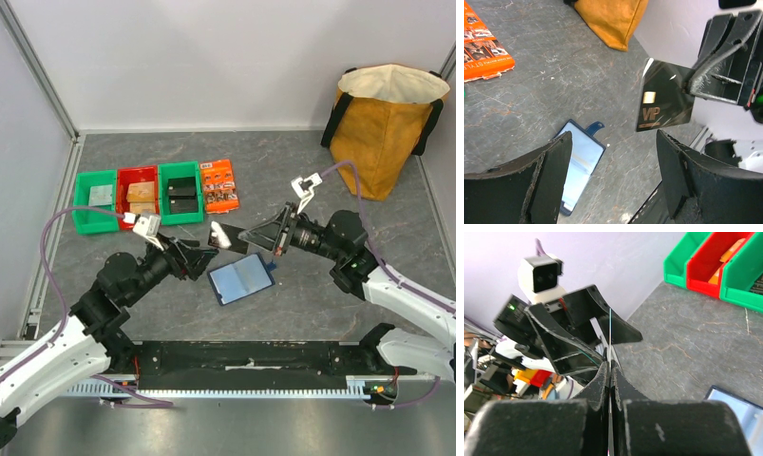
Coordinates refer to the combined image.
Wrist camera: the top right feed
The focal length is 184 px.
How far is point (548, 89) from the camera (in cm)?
40.4
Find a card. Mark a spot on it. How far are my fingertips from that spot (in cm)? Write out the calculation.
Where the fingertips would meet: pixel (613, 136), depth ~ 14.9 cm
Card: pixel (665, 100), depth ~ 14.8 cm
Ahead = object depth - fingertip depth = 14.8 - 14.9 = -0.1 cm
Right of the fingertips ~ 4.2 cm
Down from the fingertips ~ -2.9 cm
Straight-line distance = sqrt(ahead**2 + right**2 + down**2) = sqrt((-0.1)**2 + 4.2**2 + (-2.9)**2) = 5.1 cm
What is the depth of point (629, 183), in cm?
40.8
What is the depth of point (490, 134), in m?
0.30
